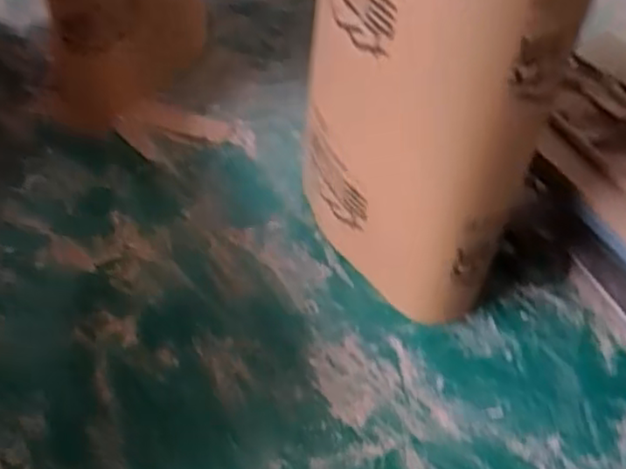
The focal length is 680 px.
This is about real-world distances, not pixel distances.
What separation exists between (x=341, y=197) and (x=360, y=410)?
634 mm

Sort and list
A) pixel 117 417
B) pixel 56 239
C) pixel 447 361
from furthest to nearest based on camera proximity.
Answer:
pixel 56 239, pixel 447 361, pixel 117 417

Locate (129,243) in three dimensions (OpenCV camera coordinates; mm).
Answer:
(-557, 32, 2028)

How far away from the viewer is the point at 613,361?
1836 mm

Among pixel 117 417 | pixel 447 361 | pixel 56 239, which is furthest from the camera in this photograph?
pixel 56 239

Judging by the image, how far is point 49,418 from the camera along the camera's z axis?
1554mm

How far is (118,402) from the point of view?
1.592 m

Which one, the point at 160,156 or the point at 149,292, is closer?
the point at 149,292

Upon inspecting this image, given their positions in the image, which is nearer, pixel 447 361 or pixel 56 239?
pixel 447 361

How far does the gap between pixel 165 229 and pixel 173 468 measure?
32.12 inches

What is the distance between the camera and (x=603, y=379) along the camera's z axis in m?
1.775

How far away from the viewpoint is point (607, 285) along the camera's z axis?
196.0 cm

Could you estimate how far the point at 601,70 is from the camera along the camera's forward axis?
2163 millimetres

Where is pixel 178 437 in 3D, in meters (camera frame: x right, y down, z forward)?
(-0.320, 0.485, 1.547)

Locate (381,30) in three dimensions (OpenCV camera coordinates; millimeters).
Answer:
(143, -434, 1542)

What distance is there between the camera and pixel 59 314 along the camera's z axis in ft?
5.877

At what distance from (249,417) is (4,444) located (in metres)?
0.576

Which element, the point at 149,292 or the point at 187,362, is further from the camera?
the point at 149,292

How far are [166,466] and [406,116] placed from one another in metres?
1.019

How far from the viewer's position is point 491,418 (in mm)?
1655

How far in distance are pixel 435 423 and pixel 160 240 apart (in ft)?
3.212

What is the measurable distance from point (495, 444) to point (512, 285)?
59.1cm

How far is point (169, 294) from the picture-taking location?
6.230 feet
